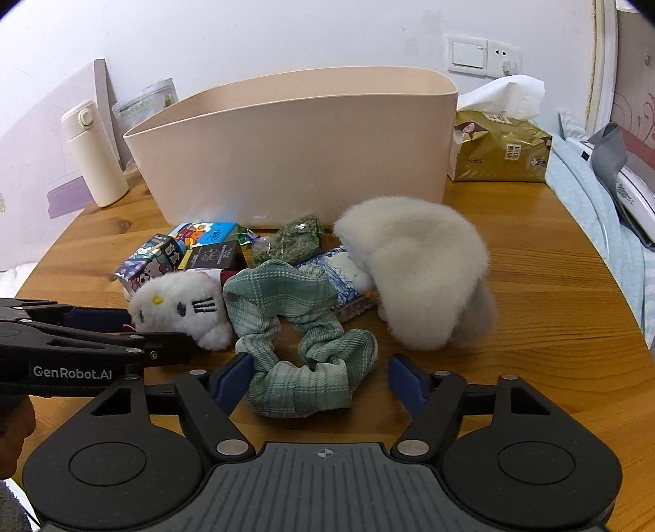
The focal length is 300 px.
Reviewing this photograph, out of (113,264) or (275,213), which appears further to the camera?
(113,264)

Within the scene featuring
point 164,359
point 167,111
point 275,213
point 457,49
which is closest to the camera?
point 164,359

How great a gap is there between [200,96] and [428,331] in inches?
15.22

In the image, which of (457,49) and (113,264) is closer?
(113,264)

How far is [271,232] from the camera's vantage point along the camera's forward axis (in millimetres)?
266

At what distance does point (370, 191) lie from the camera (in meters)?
0.21

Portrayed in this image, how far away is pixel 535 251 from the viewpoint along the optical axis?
218 mm

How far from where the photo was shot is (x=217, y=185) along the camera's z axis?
0.23 metres

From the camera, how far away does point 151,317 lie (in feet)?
0.53

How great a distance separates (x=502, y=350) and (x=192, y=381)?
0.559 feet

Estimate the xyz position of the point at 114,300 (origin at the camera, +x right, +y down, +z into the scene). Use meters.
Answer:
(-0.196, 0.011, 0.238)

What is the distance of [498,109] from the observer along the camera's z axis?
0.27 metres

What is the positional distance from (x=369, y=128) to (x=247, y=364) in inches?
6.11

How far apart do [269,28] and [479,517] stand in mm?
707

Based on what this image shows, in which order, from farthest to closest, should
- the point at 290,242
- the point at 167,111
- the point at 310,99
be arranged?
1. the point at 167,111
2. the point at 290,242
3. the point at 310,99

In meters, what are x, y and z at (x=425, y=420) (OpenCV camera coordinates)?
(0.025, 0.032, 0.068)

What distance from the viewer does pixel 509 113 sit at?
0.27m

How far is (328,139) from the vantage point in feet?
0.60

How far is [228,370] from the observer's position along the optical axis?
111 millimetres

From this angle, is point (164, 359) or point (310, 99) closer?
point (164, 359)

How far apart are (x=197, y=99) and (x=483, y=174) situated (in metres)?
0.36

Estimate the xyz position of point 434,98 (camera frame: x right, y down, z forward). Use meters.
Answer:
(0.068, -0.117, 0.154)

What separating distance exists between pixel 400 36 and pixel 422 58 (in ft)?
0.21
